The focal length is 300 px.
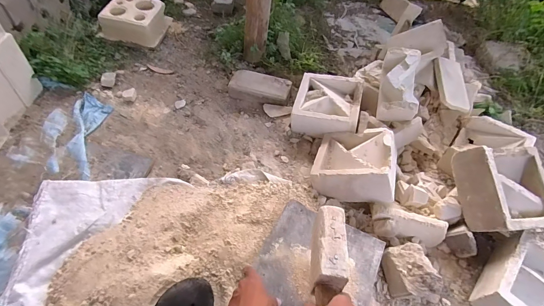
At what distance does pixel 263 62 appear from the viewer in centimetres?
117.1

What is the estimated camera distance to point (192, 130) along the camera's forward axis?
3.208 ft

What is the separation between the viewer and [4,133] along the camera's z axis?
2.804ft

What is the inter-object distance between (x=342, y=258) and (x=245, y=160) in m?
0.450

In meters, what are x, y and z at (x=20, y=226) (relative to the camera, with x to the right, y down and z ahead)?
(-0.581, 0.169, 0.696)

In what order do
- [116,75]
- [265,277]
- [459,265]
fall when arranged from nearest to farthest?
1. [265,277]
2. [459,265]
3. [116,75]

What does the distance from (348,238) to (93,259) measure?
0.574 m

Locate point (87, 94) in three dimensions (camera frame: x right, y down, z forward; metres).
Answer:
(-0.632, -0.200, 1.030)

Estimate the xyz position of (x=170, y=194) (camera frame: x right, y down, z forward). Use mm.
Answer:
(-270, 109, 800)

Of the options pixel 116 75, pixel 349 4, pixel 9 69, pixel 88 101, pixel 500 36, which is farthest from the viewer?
pixel 349 4

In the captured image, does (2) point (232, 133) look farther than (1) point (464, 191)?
Yes

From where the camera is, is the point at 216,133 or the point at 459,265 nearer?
the point at 459,265

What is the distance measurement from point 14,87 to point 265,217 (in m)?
0.836

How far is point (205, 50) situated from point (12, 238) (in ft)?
3.025

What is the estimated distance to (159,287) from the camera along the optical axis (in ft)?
1.984

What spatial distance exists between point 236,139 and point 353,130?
0.361 m

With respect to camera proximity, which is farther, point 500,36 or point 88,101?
point 500,36

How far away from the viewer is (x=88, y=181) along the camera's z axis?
2.626 ft

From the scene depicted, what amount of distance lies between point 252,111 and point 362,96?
1.249ft

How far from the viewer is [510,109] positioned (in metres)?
1.093

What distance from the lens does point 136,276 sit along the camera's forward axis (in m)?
0.628

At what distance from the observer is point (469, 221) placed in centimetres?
76.3

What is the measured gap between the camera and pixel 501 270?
672 mm
